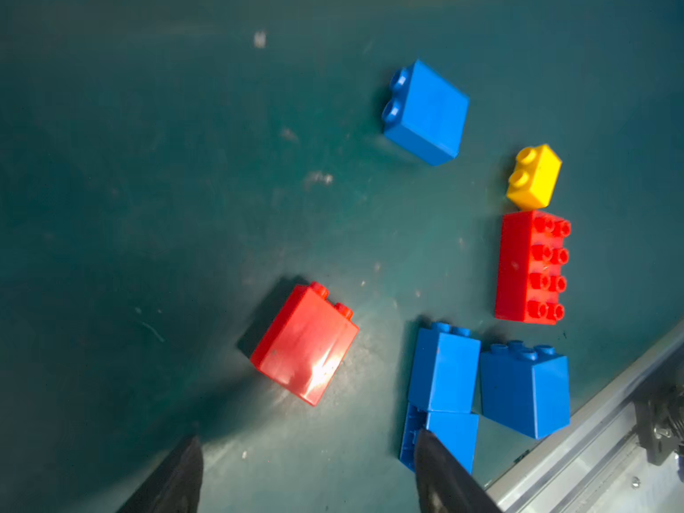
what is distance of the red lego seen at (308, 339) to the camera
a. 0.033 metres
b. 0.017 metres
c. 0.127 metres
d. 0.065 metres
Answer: c
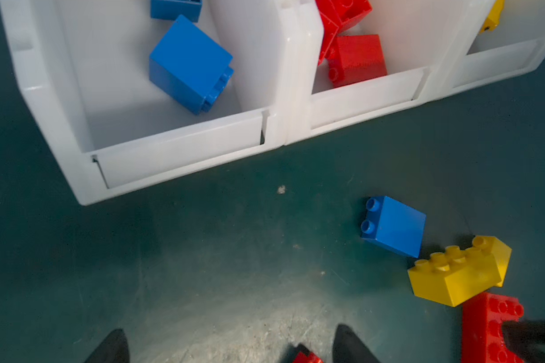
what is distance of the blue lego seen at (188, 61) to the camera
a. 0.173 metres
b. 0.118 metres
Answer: a
